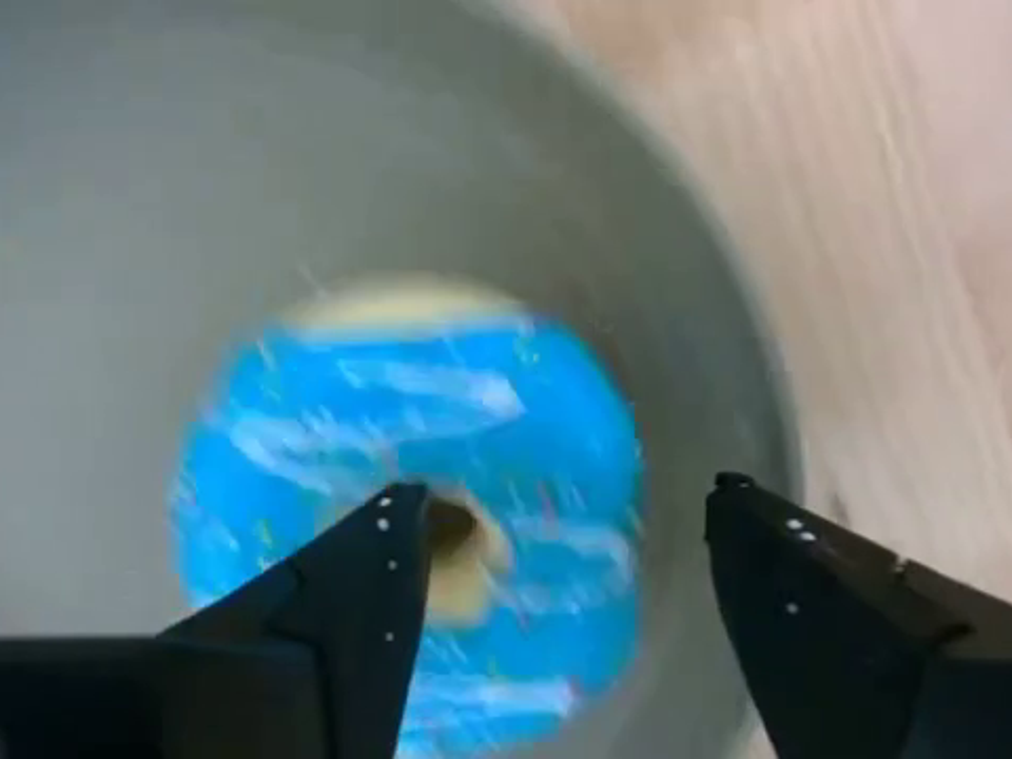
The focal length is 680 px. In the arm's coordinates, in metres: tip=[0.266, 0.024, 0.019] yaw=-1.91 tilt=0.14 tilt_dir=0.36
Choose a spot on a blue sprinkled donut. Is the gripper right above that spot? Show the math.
Blue sprinkled donut: pixel (416, 403)
Spot straight below the gripper: (569, 498)
Error right in the picture: about -0.023 m
Error up in the picture: about 0.017 m
Picture right, in the arm's axes = (cos(yaw), sin(yaw)) = (cos(-1.91), sin(-1.91)) = (-0.333, -0.943)
Picture up, in the arm's axes = (-sin(yaw), cos(yaw)) = (0.943, -0.333)
Move = error right * picture right + error up * picture up = -0.023 * (-0.333, -0.943) + 0.017 * (0.943, -0.333) = (0.024, 0.016) m
Goal = tip + move = (0.266, 0.024) + (0.024, 0.016) = (0.290, 0.040) m
Length of the move = sqrt(0.024^2 + 0.016^2) = 0.029 m
Lined up (within 0.02 m)? 0.029 >= 0.02, so no
